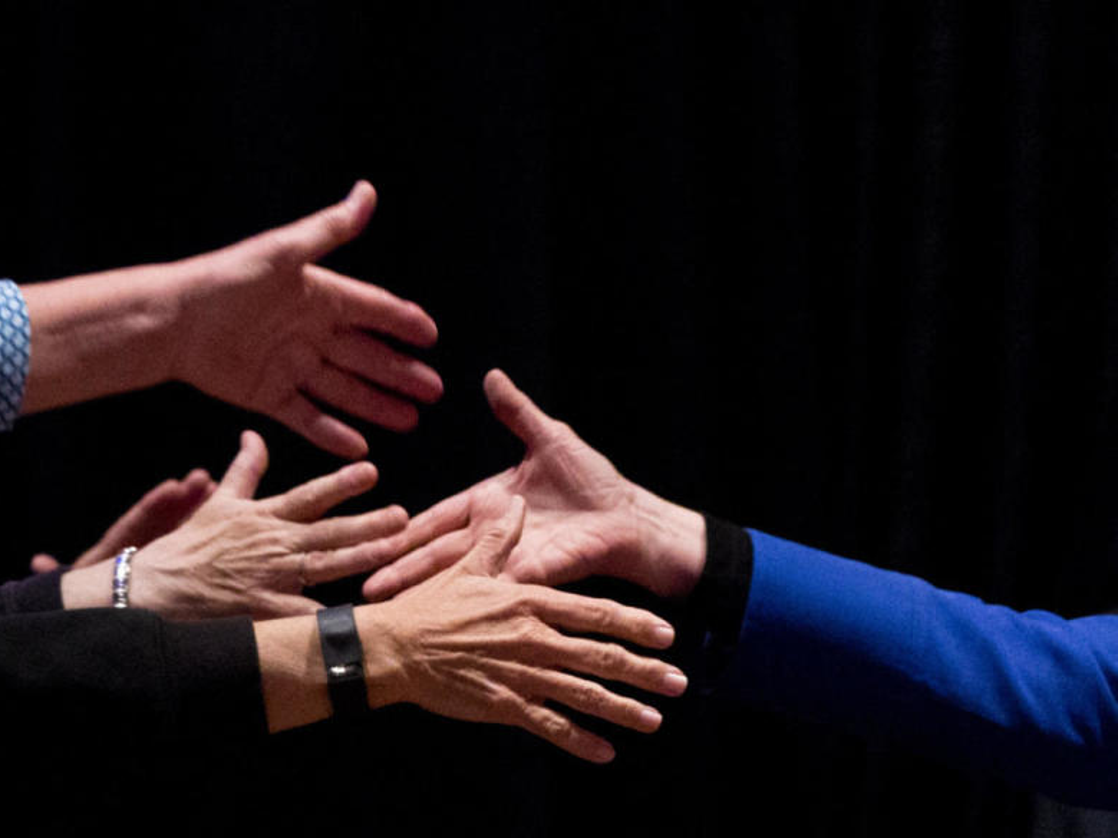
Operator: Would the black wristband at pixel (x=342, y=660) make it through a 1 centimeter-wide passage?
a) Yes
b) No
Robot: b
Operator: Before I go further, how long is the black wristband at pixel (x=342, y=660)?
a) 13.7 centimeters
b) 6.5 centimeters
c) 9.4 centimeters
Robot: b
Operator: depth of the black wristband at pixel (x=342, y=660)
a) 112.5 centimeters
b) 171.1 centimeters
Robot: a
